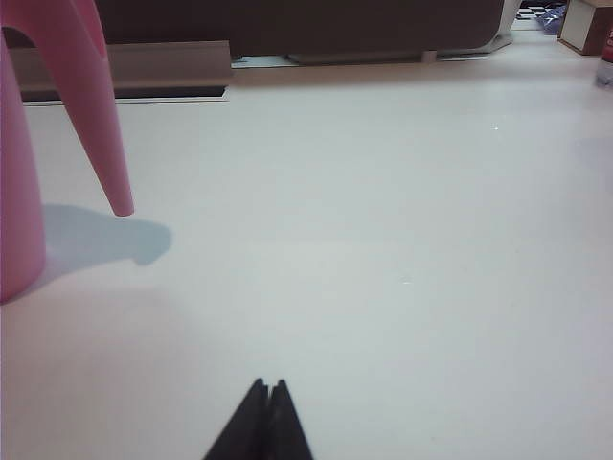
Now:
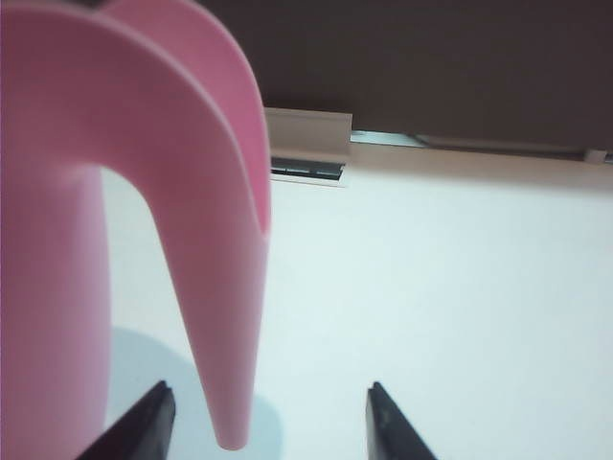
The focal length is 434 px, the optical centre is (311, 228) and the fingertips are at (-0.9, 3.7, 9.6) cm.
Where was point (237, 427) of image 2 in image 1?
[120, 195]
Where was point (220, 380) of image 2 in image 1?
[99, 147]
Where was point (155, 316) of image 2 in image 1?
[76, 190]
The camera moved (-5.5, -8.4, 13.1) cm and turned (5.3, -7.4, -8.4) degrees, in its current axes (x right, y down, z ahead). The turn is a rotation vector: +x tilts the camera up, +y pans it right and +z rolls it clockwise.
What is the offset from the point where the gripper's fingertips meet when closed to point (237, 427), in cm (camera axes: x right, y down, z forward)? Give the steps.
In image 1: (120, 195)
Lens distortion: small
Without the rotation = (120, 195) rotated by (-5.3, 7.4, 8.4) degrees = (188, 214)
Shift in y = 214 - 427 = -213 px
Pixels from centre = 214 - 228 = -14 px
Depth = (focal length * move down - pixels from centre * move ahead) / shift = (434 * (-8.4) - (-14) * 13.1) / (-213) = (-3645.6 - (-183.4)) / (-213) = -3462.2 / (-213) = 16.3 cm
Right of the camera = (x - centre x) * depth / focal length = (237 - 311) * 16.3 / 434 = -2.8 cm
Down from the camera = (y - centre y) * depth / focal length = (427 - 228) * 16.3 / 434 = 7.5 cm
From the fingertips = (right, down, depth) - fingertips = (-2.8, 7.5, 16.3) - (-0.9, 3.7, 9.6) = (-1.9, 3.8, 6.7) cm
Would closing now pinch that exact spot? no
